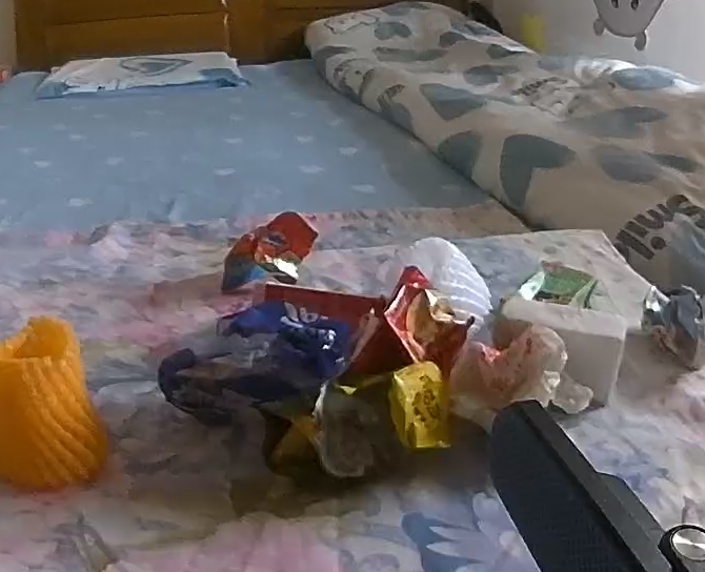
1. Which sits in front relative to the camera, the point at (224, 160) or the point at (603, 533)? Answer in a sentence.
Between the point at (224, 160) and the point at (603, 533), the one more in the foreground is the point at (603, 533).
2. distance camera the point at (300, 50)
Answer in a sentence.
The point at (300, 50) is at a depth of 232.1 cm.
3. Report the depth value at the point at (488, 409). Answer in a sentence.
Seen from the camera, the point at (488, 409) lies at a depth of 33.5 cm.
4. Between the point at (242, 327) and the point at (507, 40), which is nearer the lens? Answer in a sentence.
Of the point at (507, 40) and the point at (242, 327), the lower depth value goes to the point at (242, 327).
